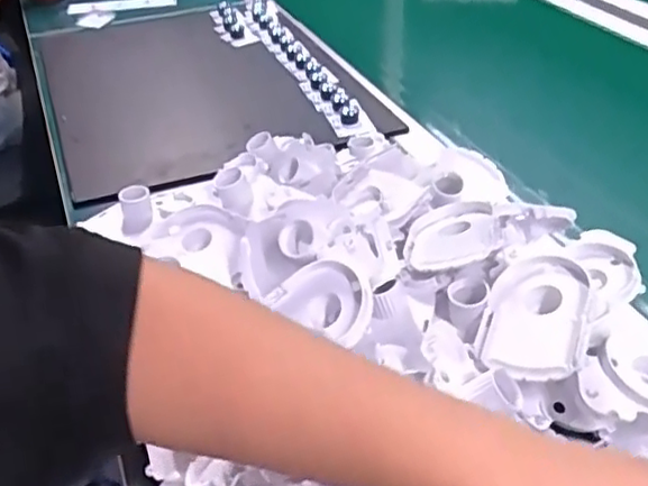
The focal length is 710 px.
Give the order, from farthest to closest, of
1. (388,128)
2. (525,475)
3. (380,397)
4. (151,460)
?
(388,128)
(151,460)
(380,397)
(525,475)

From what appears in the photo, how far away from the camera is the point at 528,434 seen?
251 mm

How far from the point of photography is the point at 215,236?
0.546 meters

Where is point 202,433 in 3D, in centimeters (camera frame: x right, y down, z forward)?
(-4.9, 7.7, 28.6)

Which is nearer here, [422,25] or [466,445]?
[466,445]

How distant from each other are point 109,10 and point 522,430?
3.291 feet

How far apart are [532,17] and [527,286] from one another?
1056 millimetres

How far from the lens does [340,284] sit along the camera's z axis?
17.41 inches

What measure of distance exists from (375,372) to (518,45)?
50.90 inches

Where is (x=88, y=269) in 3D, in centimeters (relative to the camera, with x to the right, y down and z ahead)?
(-9.4, 1.1, 28.3)

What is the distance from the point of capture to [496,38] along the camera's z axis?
4.593 feet

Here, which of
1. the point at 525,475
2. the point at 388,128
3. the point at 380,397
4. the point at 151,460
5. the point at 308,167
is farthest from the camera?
the point at 388,128

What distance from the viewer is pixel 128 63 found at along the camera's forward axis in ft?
3.587

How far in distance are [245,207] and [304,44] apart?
41.1 centimetres

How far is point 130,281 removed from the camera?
28.7 centimetres

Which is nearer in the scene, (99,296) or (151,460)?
(99,296)

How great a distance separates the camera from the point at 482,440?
0.255 metres

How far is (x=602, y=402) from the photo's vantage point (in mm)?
394

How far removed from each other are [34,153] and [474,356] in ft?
2.997

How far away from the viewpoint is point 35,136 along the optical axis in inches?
43.64

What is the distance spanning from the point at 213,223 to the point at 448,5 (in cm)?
94.6

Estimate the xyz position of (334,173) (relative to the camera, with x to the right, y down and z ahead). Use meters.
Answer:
(0.008, -0.058, 0.586)
